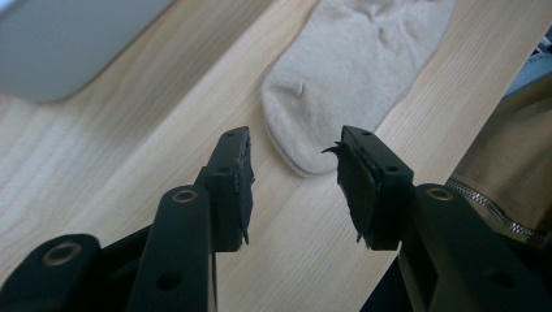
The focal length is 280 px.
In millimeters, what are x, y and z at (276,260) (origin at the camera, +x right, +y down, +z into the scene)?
(0, 66, 178)

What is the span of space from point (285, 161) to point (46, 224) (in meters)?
0.142

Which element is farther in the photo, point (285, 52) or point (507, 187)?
point (507, 187)

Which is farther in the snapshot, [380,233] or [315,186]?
[315,186]

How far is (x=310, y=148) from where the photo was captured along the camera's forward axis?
0.187 metres

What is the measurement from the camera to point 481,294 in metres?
0.046

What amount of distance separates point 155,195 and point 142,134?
0.038 m

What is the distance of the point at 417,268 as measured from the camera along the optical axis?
0.229ft

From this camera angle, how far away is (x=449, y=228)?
0.062 m

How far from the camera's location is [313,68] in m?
0.192

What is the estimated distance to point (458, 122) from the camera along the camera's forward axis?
0.210m

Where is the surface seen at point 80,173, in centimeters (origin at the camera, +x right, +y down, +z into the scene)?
(-11.3, 1.0, 16.2)

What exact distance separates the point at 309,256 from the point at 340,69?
12.8cm

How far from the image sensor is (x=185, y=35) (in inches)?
7.05

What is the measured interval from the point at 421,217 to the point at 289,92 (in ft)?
0.438

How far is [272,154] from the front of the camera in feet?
0.603

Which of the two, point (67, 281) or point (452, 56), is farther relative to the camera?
point (452, 56)

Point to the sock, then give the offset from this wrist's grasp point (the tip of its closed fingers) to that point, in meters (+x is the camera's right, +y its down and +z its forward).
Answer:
(352, 72), offset (0.048, -0.054, 0.090)
